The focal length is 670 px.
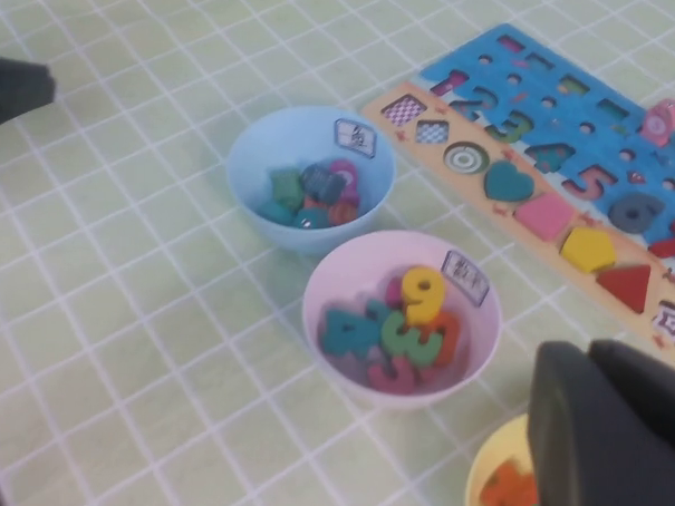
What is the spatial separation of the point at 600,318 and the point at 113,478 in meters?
0.330

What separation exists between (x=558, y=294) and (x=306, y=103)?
26.8cm

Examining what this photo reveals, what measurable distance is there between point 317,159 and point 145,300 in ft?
0.566

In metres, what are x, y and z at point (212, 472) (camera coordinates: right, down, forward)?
(-0.074, 0.130, 0.399)

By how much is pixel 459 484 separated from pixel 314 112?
0.939 feet

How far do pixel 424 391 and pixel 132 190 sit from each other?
278mm

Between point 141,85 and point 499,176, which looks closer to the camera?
point 499,176

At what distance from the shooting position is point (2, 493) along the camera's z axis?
39.1 cm

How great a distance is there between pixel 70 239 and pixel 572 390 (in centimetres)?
46.8

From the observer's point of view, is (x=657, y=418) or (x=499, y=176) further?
(x=499, y=176)

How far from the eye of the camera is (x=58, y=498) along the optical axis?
0.389m

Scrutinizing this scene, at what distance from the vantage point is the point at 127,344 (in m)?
0.448

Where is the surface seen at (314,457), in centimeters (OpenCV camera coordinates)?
(-1.4, 12.3, 40.4)

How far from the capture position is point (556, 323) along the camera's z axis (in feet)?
1.518

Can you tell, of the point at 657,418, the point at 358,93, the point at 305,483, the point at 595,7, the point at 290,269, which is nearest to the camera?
the point at 657,418

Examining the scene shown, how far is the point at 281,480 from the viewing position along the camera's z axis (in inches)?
15.58

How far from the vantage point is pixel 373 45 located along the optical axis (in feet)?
2.096

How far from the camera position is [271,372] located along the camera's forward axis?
437mm

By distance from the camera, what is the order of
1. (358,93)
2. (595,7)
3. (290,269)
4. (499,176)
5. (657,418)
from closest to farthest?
(657,418), (290,269), (499,176), (358,93), (595,7)

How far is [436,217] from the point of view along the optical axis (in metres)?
0.516

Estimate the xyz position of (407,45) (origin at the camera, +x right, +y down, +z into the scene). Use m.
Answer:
(0.066, -0.196, 0.640)

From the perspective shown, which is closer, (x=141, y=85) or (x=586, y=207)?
(x=586, y=207)

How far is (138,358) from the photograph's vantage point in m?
0.443
